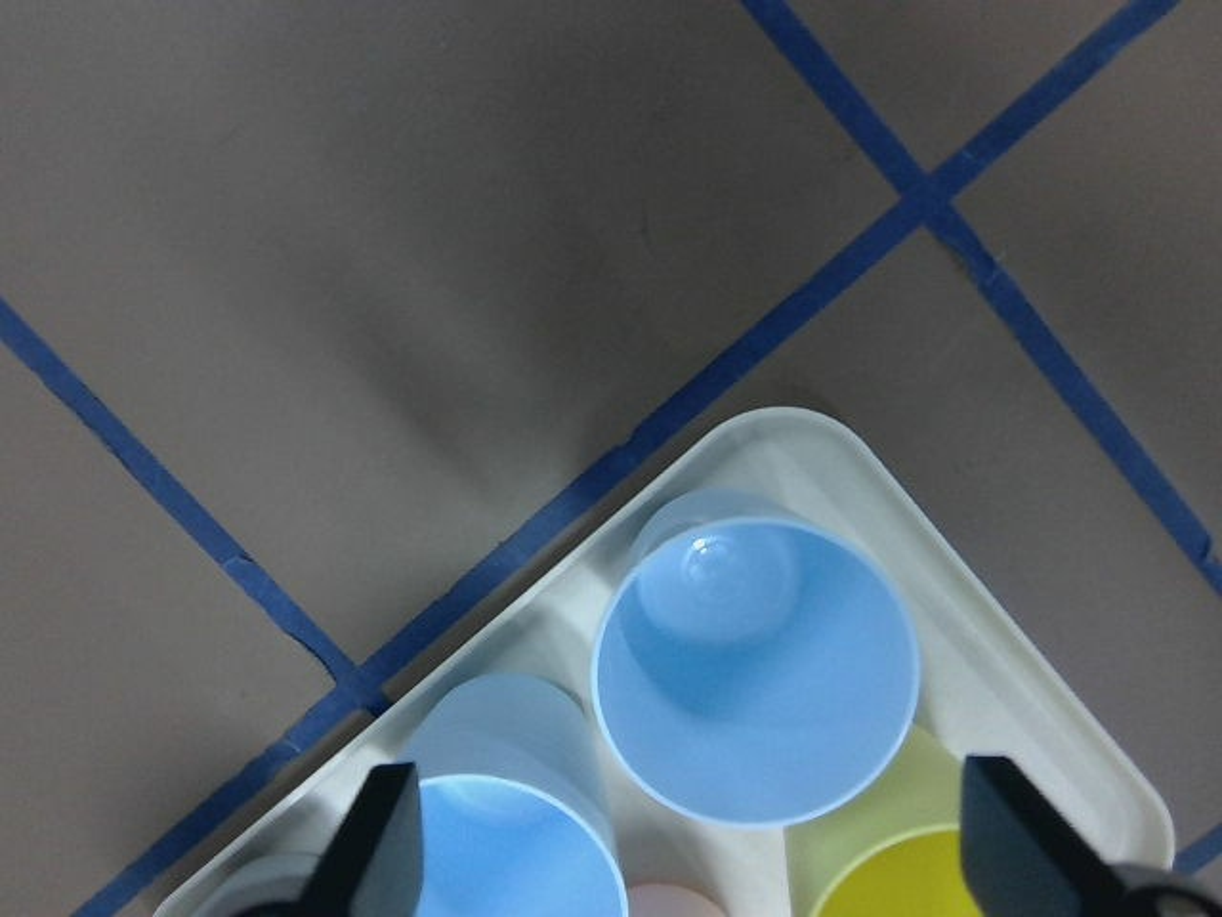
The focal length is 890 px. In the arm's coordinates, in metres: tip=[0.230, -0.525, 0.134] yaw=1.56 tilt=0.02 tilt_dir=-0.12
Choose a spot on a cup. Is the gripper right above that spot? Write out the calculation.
Cup: at (520, 841)
Where the gripper would land: (659, 589)
Offset right in the picture ~ -0.044 m
Offset up in the picture ~ -0.073 m
Picture right, in the arm's axes = (cos(yaw), sin(yaw)) = (cos(1.56), sin(1.56)) = (0.011, 1.000)
Picture up, in the arm's axes = (-sin(yaw), cos(yaw)) = (-1.000, 0.011)
Move = offset right * picture right + offset up * picture up = -0.044 * (0.011, 1.000) + (-0.073) * (-1.000, 0.011) = (0.073, -0.045) m
Goal = tip + move = (0.230, -0.525) + (0.073, -0.045) = (0.303, -0.570) m
Distance to move = sqrt(0.073**2 + (-0.045)**2) = 0.086 m
Lined up (within 0.02 m)? 0.086 >= 0.02, so no
